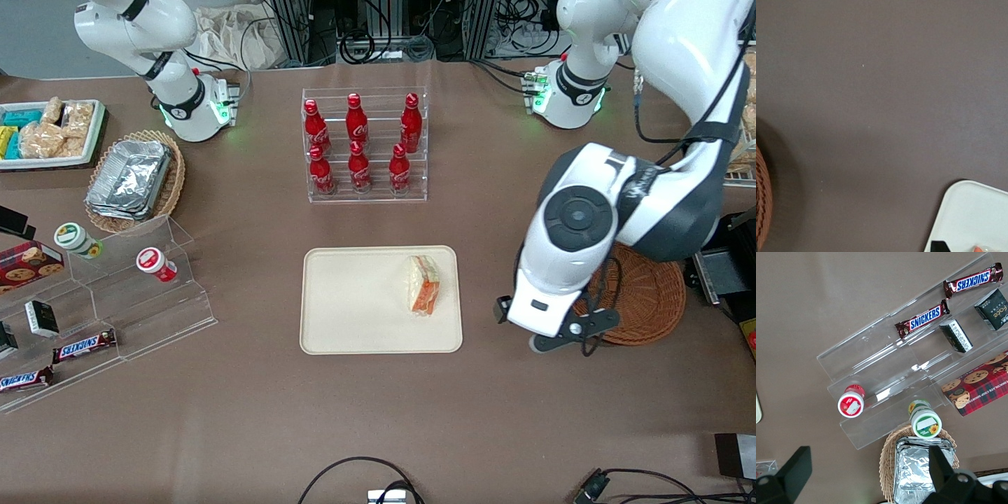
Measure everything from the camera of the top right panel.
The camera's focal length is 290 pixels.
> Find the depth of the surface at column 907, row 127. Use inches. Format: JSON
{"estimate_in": 16.8}
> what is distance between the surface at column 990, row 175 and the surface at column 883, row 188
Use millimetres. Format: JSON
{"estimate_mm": 155}
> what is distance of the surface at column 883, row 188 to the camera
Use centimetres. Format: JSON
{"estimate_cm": 43.1}
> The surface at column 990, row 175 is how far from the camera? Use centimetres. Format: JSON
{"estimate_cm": 41.7}
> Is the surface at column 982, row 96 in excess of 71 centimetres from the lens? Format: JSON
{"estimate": false}
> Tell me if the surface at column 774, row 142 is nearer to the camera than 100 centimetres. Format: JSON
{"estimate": true}
